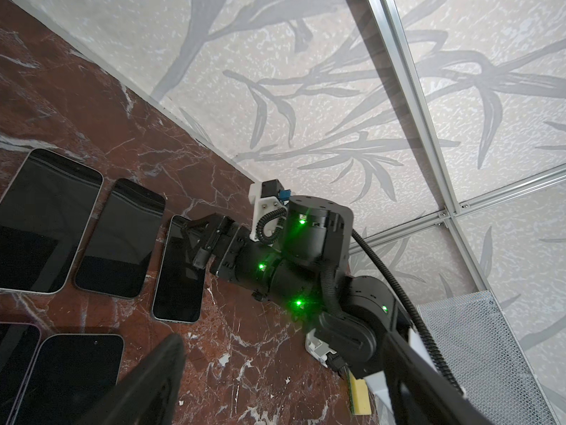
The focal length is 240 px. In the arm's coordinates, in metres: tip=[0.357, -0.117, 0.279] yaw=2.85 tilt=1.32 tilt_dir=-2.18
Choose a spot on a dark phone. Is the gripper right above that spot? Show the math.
Dark phone: pixel (177, 303)
Spot straight below the gripper: (60, 396)
Offset right in the image ≈ 0.085 m
Offset up in the image ≈ 0.105 m
Image right, in the arm's axes = (cos(yaw), sin(yaw)) = (cos(2.85), sin(2.85)) = (-0.958, 0.287)
Image up, in the arm's axes = (-sin(yaw), cos(yaw)) = (-0.287, -0.958)
Move = offset right * image right + offset up * image up = 0.085 * (-0.958, 0.287) + 0.105 * (-0.287, -0.958) = (-0.112, -0.076) m
Goal = tip + move = (0.357, -0.117) + (-0.112, -0.076) = (0.245, -0.193) m
Length of the move = sqrt((-0.112)^2 + (-0.076)^2) = 0.135 m
Lined up (within 0.02 m)? 0.135 >= 0.02, so no
